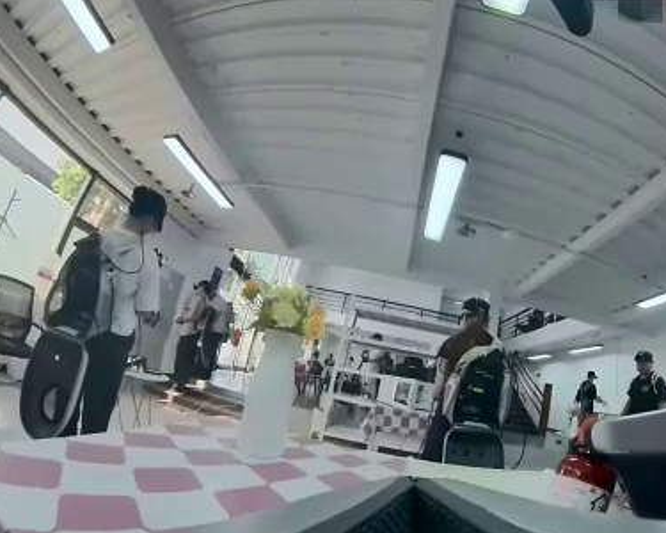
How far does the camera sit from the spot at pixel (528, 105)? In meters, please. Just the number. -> 1.52
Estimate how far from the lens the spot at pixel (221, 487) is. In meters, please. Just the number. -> 0.29
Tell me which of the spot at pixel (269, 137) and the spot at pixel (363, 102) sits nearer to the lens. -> spot at pixel (363, 102)
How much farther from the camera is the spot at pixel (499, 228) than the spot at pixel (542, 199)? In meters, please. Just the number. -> 0.36
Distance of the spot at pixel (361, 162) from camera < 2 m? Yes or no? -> no
